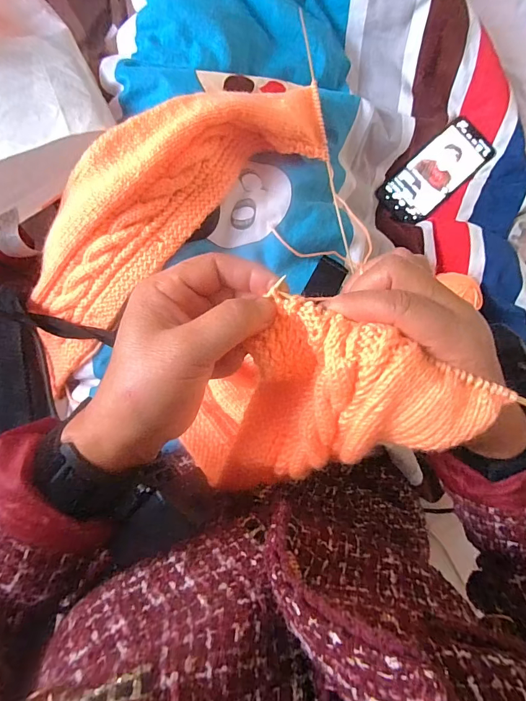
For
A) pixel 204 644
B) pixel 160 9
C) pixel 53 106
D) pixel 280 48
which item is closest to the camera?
pixel 204 644

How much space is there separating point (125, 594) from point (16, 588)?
6.8cm

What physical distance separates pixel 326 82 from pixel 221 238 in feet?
0.841

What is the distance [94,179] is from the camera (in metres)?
0.349

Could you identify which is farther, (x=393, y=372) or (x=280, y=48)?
(x=280, y=48)

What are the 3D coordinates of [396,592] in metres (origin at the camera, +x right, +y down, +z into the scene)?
(0.073, 0.132, 0.226)

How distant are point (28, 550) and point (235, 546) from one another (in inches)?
4.35

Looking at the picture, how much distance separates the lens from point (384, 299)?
0.196m

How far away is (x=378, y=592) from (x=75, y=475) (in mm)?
172

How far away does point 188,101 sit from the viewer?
0.349 m

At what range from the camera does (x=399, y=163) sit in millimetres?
515

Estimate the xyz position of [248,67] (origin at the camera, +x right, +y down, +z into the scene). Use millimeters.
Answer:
(-16, -319, 436)

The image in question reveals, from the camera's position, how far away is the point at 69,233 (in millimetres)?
362

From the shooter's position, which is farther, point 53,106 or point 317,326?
point 53,106

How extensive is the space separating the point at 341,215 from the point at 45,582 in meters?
0.389

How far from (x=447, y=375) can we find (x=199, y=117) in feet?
0.964

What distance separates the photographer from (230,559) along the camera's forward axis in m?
0.227

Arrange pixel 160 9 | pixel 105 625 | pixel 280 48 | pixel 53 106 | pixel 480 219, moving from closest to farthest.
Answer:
pixel 105 625, pixel 53 106, pixel 160 9, pixel 280 48, pixel 480 219

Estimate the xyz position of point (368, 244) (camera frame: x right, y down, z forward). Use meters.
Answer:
(0.115, -0.116, 0.429)

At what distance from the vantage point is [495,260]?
501 millimetres

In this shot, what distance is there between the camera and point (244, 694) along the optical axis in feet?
0.581

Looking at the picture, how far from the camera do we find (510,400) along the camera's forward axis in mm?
194

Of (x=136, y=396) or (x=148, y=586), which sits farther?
(x=148, y=586)
